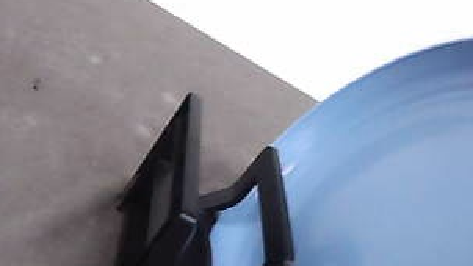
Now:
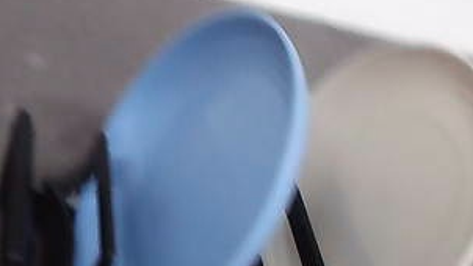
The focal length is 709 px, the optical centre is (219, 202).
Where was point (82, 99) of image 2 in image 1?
[211, 147]
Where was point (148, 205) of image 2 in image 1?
[300, 246]
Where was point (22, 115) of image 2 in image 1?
[195, 101]
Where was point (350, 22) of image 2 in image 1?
hidden
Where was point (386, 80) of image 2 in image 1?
out of view
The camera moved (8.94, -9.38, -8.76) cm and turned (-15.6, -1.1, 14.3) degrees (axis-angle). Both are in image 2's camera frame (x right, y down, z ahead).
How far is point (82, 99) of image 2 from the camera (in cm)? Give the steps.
In image 1: (211, 147)
Lens distortion: small
Corrected for the turn = (211, 147) rotated by (15.6, 1.1, -14.3) degrees = (185, -52)
Shift in y = -52 - 99 = -151 px
Pixels from centre = -52 - 202 = -254 px
Depth = (focal length * move down - pixels from centre * move ahead) / shift = (709 * (-9.38) - (-254) * (-8.76)) / (-151) = (-6650.42 - 2225.04) / (-151) = -8875.46 / (-151) = 58.8 cm
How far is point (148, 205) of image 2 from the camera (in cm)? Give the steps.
In image 1: (300, 246)
Lens distortion: small
Corrected for the turn = (300, 246) rotated by (15.6, 1.1, -14.3) degrees = (300, 29)
Shift in y = 29 - 205 = -176 px
Pixels from centre = 29 - 202 = -173 px
Depth = (focal length * move down - pixels from centre * move ahead) / shift = (709 * (-9.38) - (-173) * (-8.76)) / (-176) = (-6650.42 - 1515.48) / (-176) = -8165.9 / (-176) = 46.4 cm
